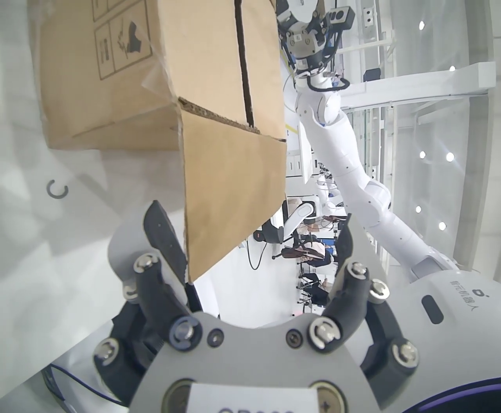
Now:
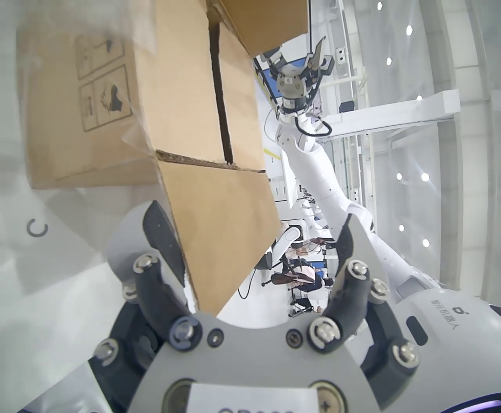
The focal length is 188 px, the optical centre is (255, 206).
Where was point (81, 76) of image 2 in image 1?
[96, 17]
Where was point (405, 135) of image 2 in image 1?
[433, 110]
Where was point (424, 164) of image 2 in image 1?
[450, 143]
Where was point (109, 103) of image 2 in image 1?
[126, 44]
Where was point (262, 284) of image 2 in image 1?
[272, 257]
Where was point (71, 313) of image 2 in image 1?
[96, 273]
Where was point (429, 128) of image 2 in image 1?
[460, 103]
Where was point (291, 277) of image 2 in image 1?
[301, 251]
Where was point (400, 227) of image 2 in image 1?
[417, 209]
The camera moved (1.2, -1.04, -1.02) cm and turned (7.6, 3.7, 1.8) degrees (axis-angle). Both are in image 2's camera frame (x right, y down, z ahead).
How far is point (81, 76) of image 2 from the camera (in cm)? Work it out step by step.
Same point in image 1: (96, 17)
Lens distortion: too large to triangulate
Depth ~ 12.2 cm
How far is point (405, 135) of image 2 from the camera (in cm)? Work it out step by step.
Same point in image 1: (433, 110)
Lens distortion: too large to triangulate
Depth ~ 519.3 cm
